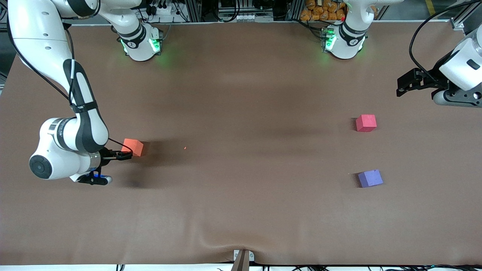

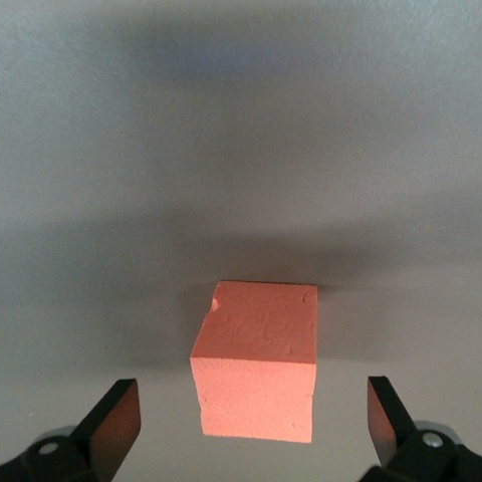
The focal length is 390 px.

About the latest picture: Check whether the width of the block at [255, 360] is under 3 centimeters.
No
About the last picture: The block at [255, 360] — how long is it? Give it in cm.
Approx. 8.7 centimeters
